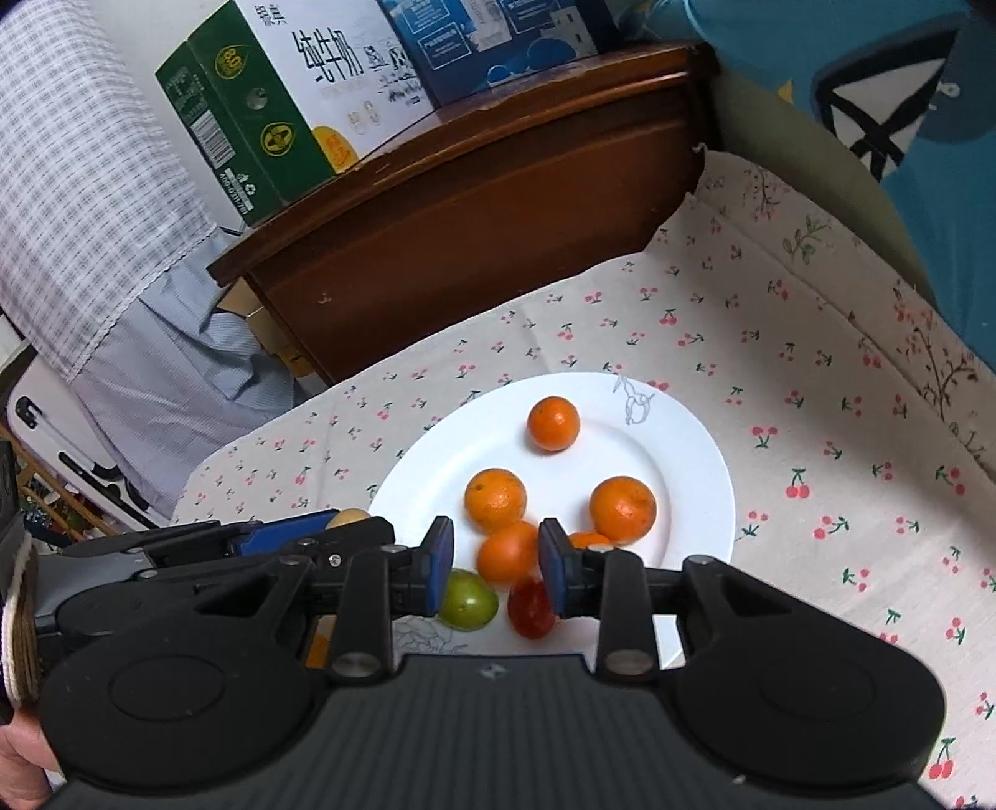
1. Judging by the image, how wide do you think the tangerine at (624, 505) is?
2.9 cm
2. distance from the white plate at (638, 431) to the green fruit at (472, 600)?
12.2 cm
